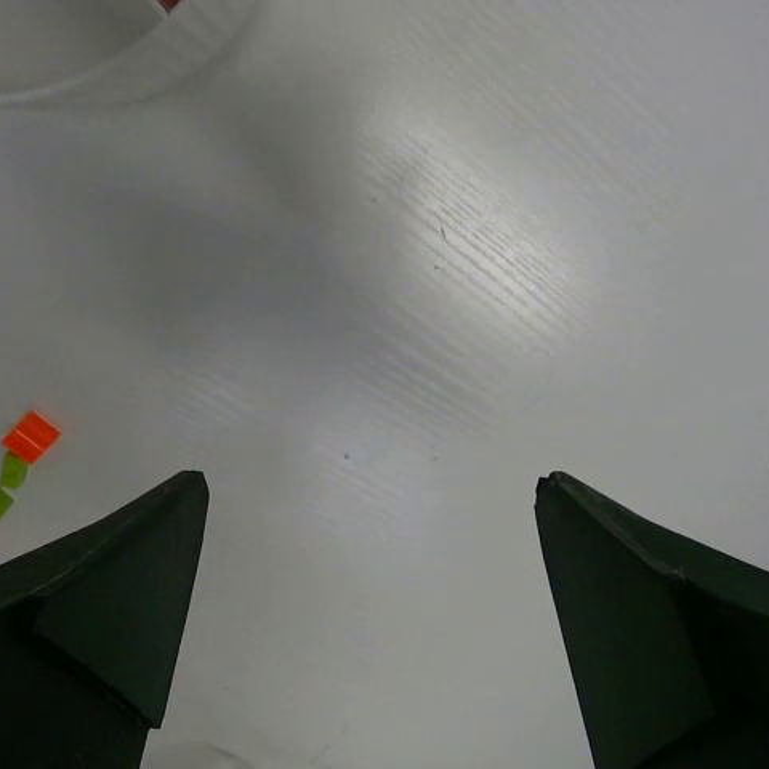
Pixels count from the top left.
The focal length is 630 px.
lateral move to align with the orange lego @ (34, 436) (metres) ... 0.146 left
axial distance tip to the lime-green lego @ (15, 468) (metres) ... 0.072
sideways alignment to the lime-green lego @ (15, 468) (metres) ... 0.155 left
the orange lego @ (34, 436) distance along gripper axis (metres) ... 0.082
